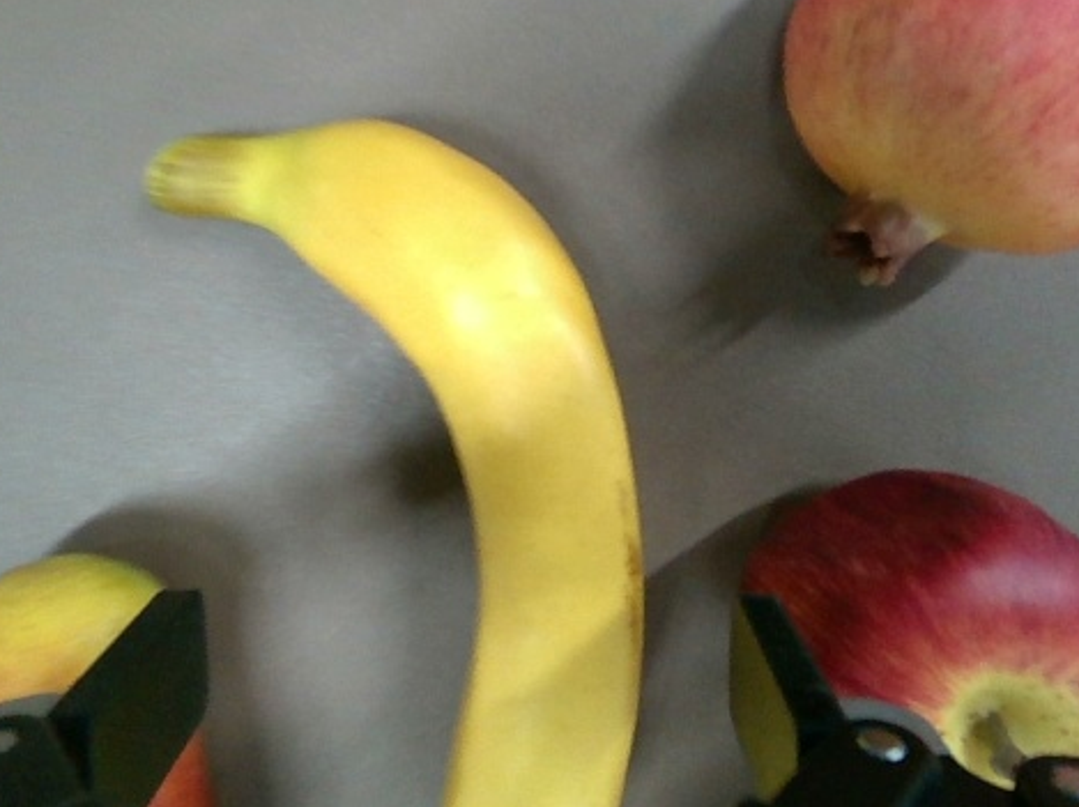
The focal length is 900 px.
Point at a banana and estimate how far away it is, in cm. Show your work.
Pixel: (412, 226)
Edge pixels: (315, 127), (618, 802)
Span in the image = √((618 - 315)² + (802 - 127)²) = 740 px
Actual span ≈ 14.7 cm
Distance = focal length × actual span / span in the image = 900 × 14.7 / 740 = 17.9 cm
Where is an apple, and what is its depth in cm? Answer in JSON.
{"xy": [939, 598], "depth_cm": 14.1}
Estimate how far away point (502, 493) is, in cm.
16.3
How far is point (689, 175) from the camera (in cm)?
20.0
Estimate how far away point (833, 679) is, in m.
0.144
